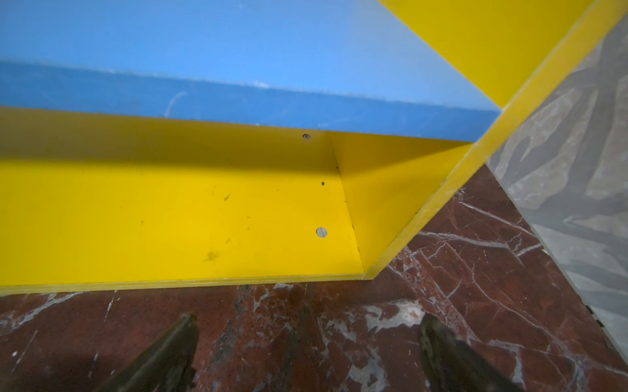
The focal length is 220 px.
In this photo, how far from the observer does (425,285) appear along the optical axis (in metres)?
0.190

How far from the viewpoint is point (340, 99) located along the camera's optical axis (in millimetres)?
67

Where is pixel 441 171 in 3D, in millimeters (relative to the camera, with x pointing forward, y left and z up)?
(100, -62, 11)

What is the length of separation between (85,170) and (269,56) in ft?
0.715

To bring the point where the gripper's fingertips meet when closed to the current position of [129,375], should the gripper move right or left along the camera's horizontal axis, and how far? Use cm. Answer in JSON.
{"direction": "left", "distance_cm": 5.0}

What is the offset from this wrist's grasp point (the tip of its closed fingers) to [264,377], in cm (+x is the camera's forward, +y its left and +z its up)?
(4.3, 2.4, -5.4)

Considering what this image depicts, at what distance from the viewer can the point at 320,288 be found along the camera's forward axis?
175mm

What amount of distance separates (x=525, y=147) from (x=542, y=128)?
0.101 feet

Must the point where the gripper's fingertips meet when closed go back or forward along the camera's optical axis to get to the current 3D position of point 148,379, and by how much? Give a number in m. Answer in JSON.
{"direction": "back", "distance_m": 0.030}

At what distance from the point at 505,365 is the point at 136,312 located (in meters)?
0.264

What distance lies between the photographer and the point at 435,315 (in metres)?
0.176

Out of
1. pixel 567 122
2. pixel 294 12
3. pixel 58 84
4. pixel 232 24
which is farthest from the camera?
pixel 567 122

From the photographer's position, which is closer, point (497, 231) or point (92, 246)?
point (92, 246)

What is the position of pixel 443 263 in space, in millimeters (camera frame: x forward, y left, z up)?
(207, -129, -58)

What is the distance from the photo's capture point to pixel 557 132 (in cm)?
30.5

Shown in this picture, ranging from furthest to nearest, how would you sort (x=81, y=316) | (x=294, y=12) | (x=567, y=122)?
(x=567, y=122)
(x=81, y=316)
(x=294, y=12)

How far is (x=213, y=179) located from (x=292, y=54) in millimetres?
157

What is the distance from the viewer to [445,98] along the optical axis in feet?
0.245

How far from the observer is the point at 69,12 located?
0.073 meters

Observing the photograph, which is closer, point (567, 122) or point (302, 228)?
point (302, 228)

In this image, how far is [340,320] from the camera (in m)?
0.163

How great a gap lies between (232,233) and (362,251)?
0.351 feet

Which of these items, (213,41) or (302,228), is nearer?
(213,41)

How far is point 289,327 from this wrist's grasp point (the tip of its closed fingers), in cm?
7.1

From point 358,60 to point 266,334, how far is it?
15.9cm

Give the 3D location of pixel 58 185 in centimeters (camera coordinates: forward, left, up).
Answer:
(18.1, 20.3, 1.0)

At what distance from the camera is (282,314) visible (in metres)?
0.160
